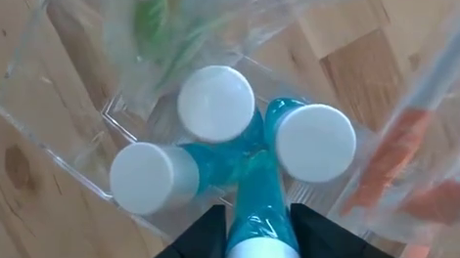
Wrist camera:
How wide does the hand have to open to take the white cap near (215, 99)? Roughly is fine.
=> roughly 24 mm
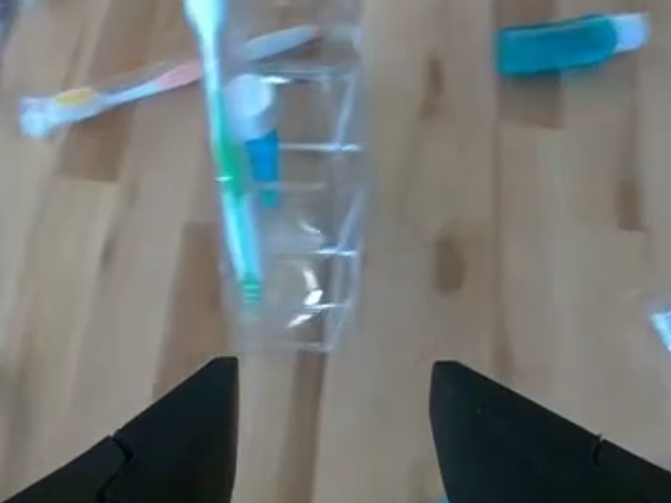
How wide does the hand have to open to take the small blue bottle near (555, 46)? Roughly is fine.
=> roughly 30 mm
